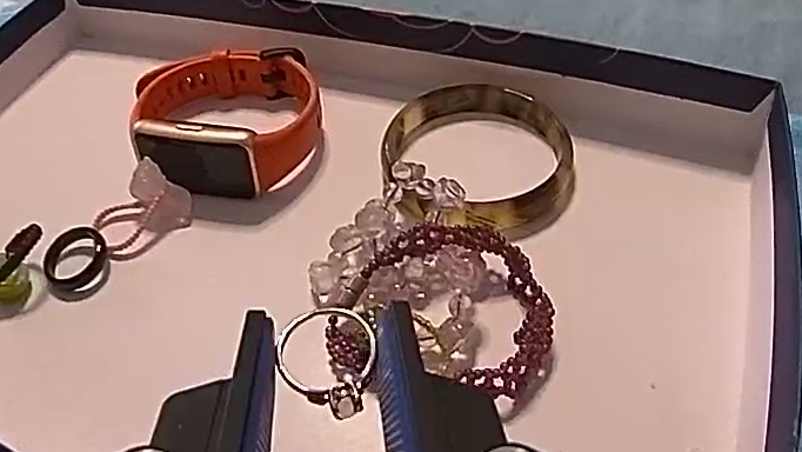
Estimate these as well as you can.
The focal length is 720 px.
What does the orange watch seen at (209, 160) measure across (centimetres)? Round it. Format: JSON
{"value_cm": 6}
